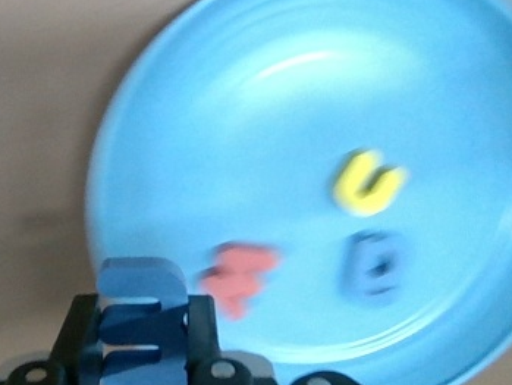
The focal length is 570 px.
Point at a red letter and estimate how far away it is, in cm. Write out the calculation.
Position in the image: (241, 275)
Edge pixels: (212, 258), (260, 289)
Apparent size = √((260 - 212)² + (289 - 258)²) = 57 px
Real size ≈ 2.5 cm
Distance = focal length · real size / apparent size = 570 · 2.5 / 57 = 25.0 cm
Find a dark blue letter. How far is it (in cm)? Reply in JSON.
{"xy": [373, 263], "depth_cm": 24.8}
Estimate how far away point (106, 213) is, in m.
0.220
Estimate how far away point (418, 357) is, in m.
0.249
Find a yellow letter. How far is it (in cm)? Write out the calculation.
Position in the image: (367, 185)
Edge pixels: (340, 167), (390, 200)
Apparent size = √((390 - 340)² + (200 - 167)²) = 60 px
Real size ≈ 2.6 cm
Distance = focal length · real size / apparent size = 570 · 2.6 / 60 = 24.7 cm
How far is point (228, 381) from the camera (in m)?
0.113
